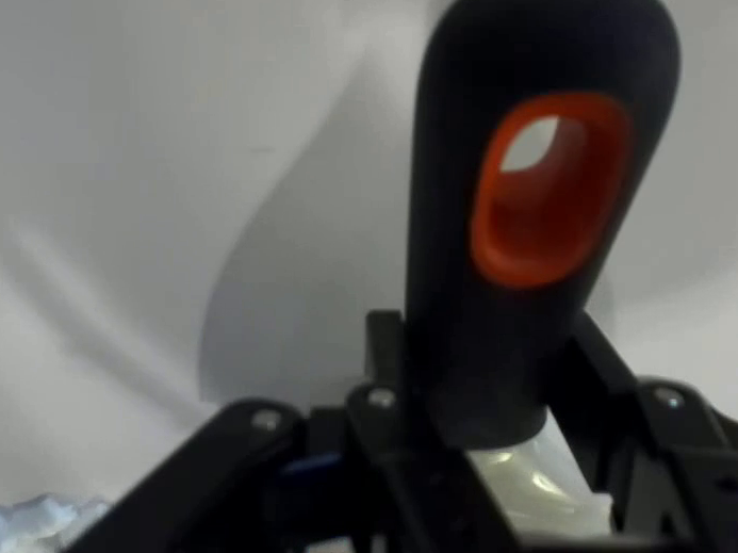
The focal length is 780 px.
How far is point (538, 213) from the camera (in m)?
0.135
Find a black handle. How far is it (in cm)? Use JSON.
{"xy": [552, 46], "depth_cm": 10.4}
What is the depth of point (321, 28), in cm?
19.0
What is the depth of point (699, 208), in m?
0.231
